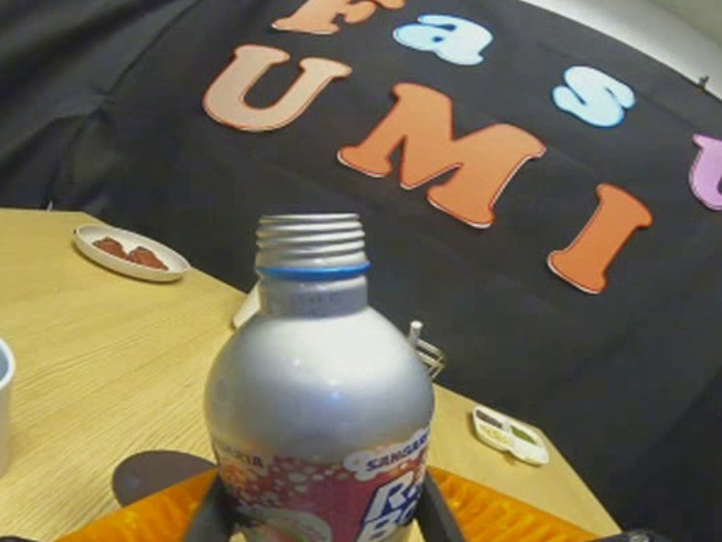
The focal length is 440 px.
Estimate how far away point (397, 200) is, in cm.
92.0
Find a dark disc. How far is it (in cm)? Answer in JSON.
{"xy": [150, 473], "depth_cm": 27.8}
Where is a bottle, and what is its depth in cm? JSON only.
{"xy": [319, 411], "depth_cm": 10.1}
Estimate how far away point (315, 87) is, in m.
0.944
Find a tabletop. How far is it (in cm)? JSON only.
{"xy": [82, 357], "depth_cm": 38.7}
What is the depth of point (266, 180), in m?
0.990
